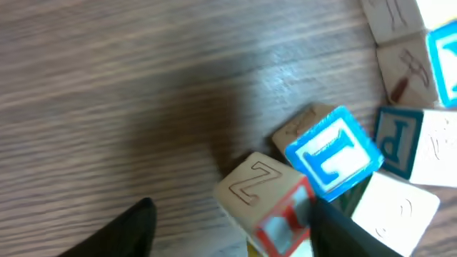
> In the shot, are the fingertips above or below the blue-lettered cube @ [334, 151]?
The fingertips appear below the blue-lettered cube @ [334, 151] in the shot.
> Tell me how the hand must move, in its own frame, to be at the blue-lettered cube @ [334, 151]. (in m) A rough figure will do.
The arm brings its fingertips to the blue-lettered cube @ [334, 151] by translating the gripper 0.04 m right, 0.02 m up and 0.01 m forward.
